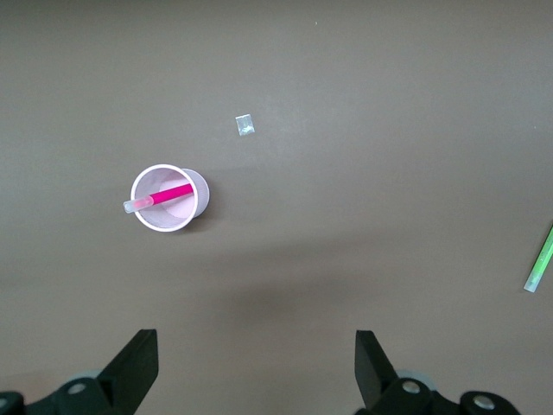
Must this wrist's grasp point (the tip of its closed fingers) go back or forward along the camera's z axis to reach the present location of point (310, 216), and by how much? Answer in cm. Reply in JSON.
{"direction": "forward", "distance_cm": 37.9}

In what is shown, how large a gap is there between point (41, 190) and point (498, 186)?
74.0 cm

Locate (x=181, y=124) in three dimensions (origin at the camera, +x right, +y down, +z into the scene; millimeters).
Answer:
(-154, -136, 526)

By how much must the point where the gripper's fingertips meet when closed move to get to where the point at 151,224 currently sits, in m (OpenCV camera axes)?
(-0.162, -0.045, 0.288)

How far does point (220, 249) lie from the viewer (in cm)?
55.0

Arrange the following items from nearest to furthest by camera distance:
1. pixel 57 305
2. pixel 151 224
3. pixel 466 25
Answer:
pixel 151 224
pixel 466 25
pixel 57 305

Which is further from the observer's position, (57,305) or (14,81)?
(57,305)

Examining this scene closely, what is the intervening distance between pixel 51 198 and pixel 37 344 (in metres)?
0.255

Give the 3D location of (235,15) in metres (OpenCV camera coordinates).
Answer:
(-0.067, -0.299, 0.506)

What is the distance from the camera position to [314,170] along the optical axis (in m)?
0.535

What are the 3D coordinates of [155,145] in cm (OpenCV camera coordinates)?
(-19.5, -10.4, 52.9)

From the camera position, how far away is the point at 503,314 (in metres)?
0.563

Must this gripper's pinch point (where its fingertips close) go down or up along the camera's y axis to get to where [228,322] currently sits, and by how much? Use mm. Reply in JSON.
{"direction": "down", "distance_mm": 126}

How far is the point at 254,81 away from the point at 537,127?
454 millimetres

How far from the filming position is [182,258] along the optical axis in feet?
1.810

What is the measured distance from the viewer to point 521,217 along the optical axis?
0.544 meters

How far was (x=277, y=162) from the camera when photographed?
0.533 m

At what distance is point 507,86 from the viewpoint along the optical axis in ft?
1.702

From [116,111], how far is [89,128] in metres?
0.051

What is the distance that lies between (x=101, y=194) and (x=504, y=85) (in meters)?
0.662

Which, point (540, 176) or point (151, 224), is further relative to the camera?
point (540, 176)

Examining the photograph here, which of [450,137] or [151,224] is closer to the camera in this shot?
[151,224]

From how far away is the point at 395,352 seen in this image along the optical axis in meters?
0.571

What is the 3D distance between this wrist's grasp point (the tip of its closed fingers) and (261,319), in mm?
418

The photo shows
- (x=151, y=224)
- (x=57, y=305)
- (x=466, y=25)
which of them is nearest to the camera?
(x=151, y=224)

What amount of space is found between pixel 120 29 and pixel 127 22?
0.052ft

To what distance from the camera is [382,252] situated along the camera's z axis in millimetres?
551
